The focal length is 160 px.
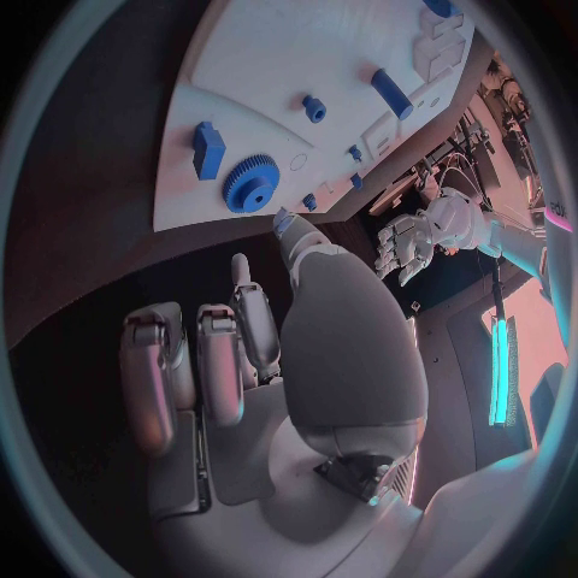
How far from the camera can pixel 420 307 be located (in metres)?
2.200

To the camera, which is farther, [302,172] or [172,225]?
[302,172]

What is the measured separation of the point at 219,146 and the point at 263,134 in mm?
56

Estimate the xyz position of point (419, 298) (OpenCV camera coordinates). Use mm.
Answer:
(2278, 128, 2196)

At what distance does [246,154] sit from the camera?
123 mm

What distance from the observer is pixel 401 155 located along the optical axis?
31.9cm

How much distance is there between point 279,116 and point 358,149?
0.547 ft

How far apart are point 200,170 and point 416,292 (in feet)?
10.259

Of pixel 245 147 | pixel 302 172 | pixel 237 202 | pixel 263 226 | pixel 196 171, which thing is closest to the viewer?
pixel 196 171

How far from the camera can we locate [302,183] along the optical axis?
22.2cm

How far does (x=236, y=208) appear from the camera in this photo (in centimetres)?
15.7

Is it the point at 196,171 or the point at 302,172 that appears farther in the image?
the point at 302,172

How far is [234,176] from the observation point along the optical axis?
12.9cm

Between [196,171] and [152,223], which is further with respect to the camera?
[152,223]

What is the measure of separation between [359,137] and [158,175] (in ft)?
0.804

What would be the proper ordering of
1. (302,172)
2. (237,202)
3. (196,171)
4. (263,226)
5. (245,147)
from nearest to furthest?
(196,171)
(245,147)
(237,202)
(302,172)
(263,226)

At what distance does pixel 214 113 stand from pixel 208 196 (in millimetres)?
73

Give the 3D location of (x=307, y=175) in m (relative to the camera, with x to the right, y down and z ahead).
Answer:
(0.032, -0.129, 0.209)

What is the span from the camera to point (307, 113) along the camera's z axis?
88 millimetres

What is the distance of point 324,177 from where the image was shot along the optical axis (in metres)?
0.239

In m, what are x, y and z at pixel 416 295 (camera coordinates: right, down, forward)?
(2.230, 0.096, 2.240)

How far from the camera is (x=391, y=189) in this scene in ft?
4.047
